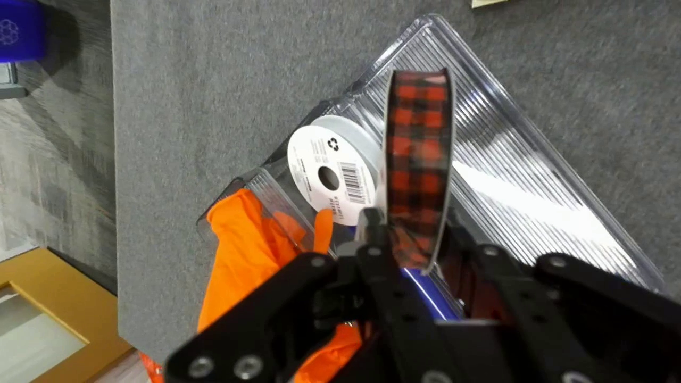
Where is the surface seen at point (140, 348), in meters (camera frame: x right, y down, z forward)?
(-0.316, 0.246, 0.620)

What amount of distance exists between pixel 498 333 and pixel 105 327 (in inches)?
82.99

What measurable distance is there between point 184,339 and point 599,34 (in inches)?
22.89

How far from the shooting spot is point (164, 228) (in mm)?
499

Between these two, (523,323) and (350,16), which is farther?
(350,16)

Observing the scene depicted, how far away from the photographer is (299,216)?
29.7cm

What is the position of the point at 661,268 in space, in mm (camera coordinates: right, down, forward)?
(221, 52, 269)

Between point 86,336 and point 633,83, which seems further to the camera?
point 86,336

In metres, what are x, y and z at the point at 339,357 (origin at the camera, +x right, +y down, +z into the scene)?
(0.000, 0.124, 0.295)

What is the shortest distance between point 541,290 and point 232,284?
208mm

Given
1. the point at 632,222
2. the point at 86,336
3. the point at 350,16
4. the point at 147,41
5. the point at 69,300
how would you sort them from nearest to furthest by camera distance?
1. the point at 632,222
2. the point at 350,16
3. the point at 147,41
4. the point at 86,336
5. the point at 69,300

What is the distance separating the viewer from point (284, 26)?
341 millimetres

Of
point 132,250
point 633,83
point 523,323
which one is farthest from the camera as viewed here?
point 132,250

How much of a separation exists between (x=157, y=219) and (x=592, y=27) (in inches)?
19.22

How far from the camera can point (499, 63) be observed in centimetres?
27.6

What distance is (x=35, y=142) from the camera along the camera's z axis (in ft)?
6.144

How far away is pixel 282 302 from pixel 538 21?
25.9 centimetres

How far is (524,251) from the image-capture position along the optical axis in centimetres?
30.2

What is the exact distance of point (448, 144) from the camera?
144 millimetres

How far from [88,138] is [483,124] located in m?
1.840

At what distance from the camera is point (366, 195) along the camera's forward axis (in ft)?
0.862

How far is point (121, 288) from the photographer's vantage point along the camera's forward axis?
1.927 feet
